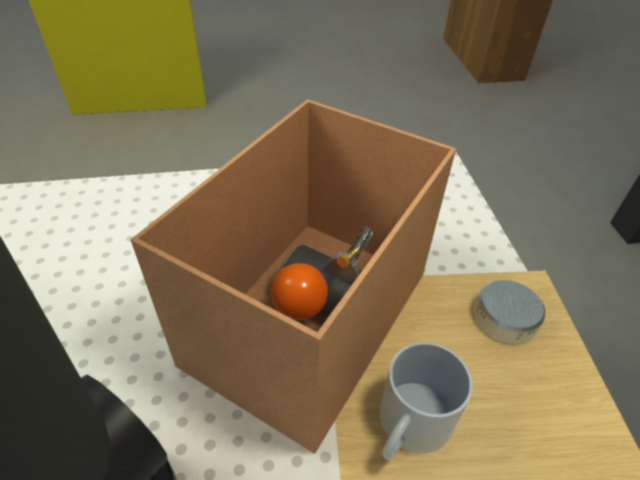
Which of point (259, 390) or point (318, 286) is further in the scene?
point (318, 286)

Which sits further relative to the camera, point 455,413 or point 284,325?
point 455,413

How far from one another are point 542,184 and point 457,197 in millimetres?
1301

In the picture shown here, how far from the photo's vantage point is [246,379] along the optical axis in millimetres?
499

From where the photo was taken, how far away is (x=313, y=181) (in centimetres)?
70.4

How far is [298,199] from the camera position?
0.706 meters

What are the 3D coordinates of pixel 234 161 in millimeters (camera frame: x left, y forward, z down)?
(92, 528, -85)

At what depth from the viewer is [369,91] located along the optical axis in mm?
2452

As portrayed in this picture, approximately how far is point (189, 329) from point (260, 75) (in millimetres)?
2262

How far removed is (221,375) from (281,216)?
0.786 ft

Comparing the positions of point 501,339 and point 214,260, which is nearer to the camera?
point 214,260

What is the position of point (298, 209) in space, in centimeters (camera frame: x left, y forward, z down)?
(3.2, 71.9, -4.5)

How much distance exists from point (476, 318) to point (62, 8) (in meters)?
2.031

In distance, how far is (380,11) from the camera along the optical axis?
10.524 feet

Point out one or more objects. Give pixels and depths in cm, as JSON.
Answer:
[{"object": "bolt", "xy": [353, 265], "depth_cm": 57.4}, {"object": "can", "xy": [509, 311], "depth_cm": 62.4}]

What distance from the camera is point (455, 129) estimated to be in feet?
7.292

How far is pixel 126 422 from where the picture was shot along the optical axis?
1.263ft

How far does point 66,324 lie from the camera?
63.6 cm
